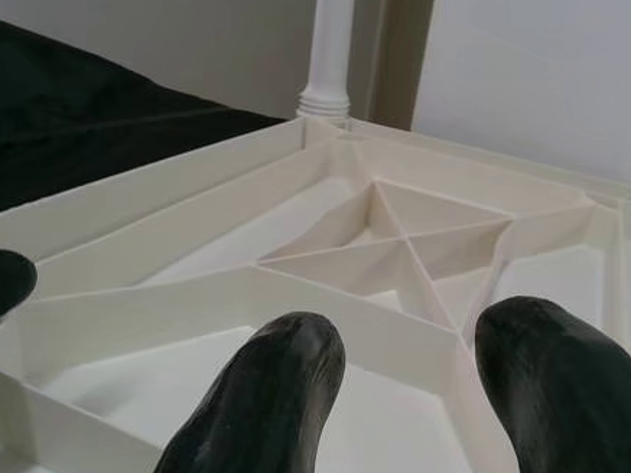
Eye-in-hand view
viewer distance to point (262, 341) = 85 mm
spatial distance point (262, 341) to point (563, 38) = 492 mm
camera distance point (309, 224) minus point (342, 260) = 104 mm
